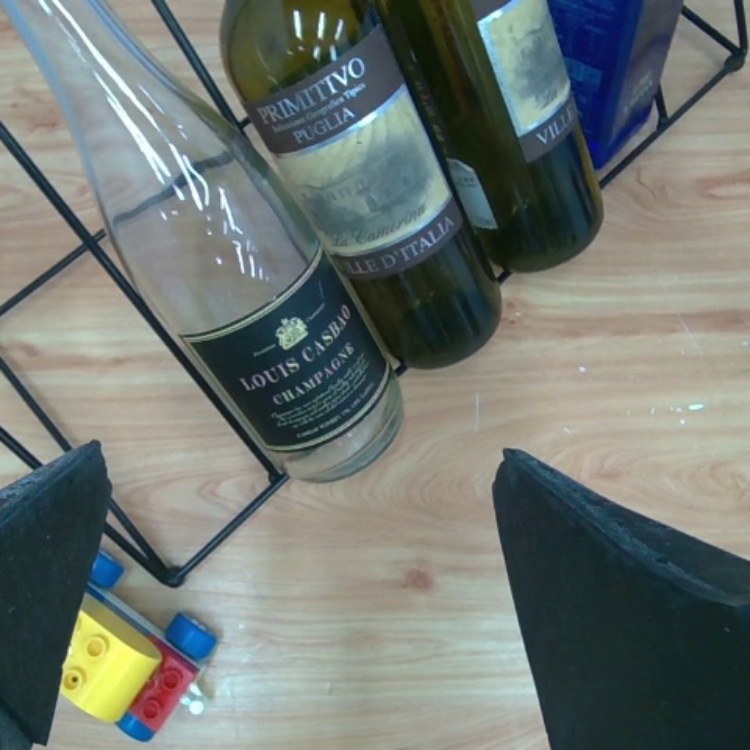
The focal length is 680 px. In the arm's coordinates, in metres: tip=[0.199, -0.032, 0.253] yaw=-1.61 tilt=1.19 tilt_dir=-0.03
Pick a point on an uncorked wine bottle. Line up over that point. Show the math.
Uncorked wine bottle: at (475, 46)
Going straight down, the gripper lands at: (314, 541)
Error right in the picture ≈ 0.076 m
Error up in the picture ≈ 0.212 m
Picture right, in the arm's axes = (cos(yaw), sin(yaw)) = (cos(-1.61), sin(-1.61)) = (-0.039, -0.999)
Picture up, in the arm's axes = (-sin(yaw), cos(yaw)) = (0.999, -0.039)
Move = error right × picture right + error up × picture up = 0.076 × (-0.039, -0.999) + 0.212 × (0.999, -0.039) = (0.209, -0.084) m
New position = tip + move = (0.199, -0.032) + (0.209, -0.084) = (0.408, -0.116) m
Distance to move = √(0.209² + (-0.084)²) = 0.225 m
Lined up already (within 0.02 m)? 0.225 ≥ 0.02, so no
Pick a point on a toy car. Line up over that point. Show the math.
Toy car: at (130, 664)
Going straight down, the gripper lands at: (314, 541)
Error right in the picture ≈ -0.080 m
Error up in the picture ≈ -0.058 m
Picture right, in the arm's axes = (cos(yaw), sin(yaw)) = (cos(-1.61), sin(-1.61)) = (-0.039, -0.999)
Picture up, in the arm's axes = (-sin(yaw), cos(yaw)) = (0.999, -0.039)
Move = error right × picture right + error up × picture up = -0.080 × (-0.039, -0.999) + (-0.058) × (0.999, -0.039) = (-0.055, 0.082) m
New position = tip + move = (0.199, -0.032) + (-0.055, 0.082) = (0.144, 0.050) m
Distance to move = √((-0.055)² + 0.082²) = 0.099 m
Lined up already (within 0.02 m)? 0.099 ≥ 0.02, so no
